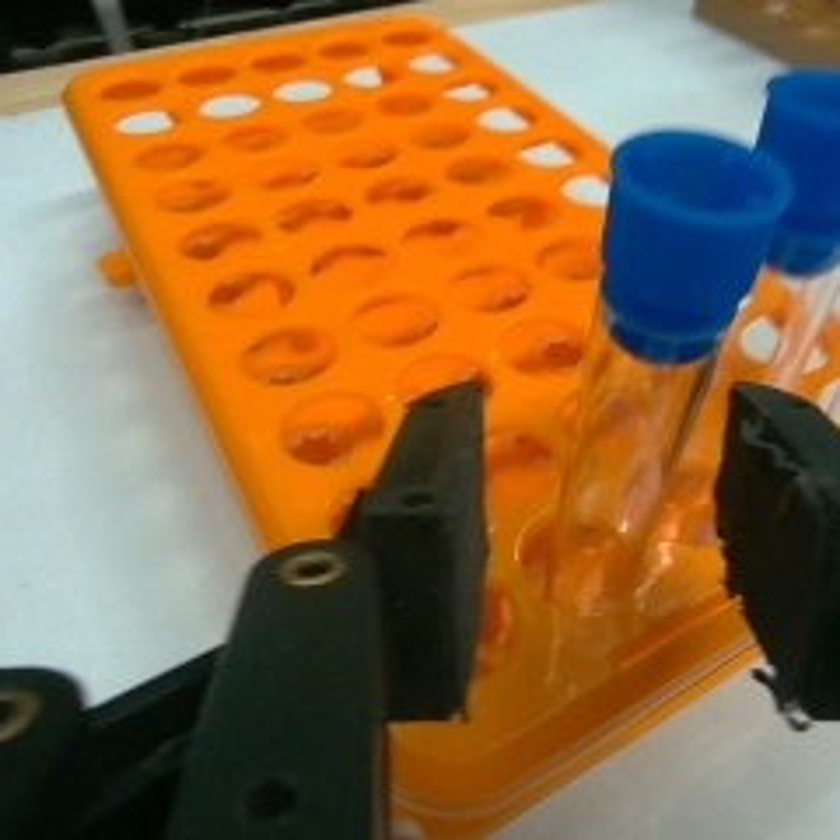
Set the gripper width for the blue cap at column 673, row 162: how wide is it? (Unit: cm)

1.5 centimetres

